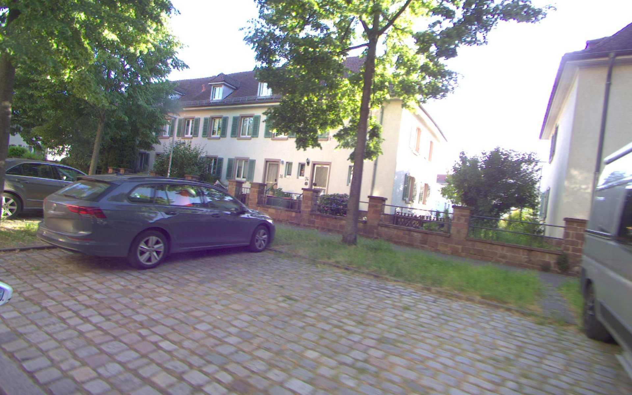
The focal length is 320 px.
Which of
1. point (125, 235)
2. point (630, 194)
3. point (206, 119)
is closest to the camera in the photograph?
point (630, 194)

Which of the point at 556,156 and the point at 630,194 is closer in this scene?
the point at 630,194

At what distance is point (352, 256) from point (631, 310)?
4886mm

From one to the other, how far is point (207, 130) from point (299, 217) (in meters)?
12.9

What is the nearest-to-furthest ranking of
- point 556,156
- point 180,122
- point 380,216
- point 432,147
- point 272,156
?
point 380,216, point 556,156, point 272,156, point 432,147, point 180,122

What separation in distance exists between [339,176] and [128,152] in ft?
51.7

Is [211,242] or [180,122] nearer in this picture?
[211,242]

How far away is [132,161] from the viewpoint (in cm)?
2333

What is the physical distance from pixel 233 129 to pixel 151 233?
17506mm

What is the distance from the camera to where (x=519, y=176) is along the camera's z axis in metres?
11.5

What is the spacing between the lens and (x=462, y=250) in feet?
34.2

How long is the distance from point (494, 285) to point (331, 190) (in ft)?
39.6

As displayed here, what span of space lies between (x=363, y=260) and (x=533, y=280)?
11.0 ft

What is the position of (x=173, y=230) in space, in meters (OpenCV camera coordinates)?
(-2.44, 0.39, 5.52)

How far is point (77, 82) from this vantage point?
7.29 m

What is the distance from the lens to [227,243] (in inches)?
260

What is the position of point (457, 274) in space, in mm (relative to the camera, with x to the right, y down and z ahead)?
(2755, 1283, 6385)

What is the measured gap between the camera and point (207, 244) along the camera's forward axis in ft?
20.2

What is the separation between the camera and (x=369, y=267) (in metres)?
6.84

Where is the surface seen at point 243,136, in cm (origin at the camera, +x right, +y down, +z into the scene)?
(-481, -435, 2114)

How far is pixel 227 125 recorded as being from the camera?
22.0 meters

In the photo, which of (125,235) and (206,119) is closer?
(125,235)

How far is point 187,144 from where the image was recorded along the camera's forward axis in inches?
951
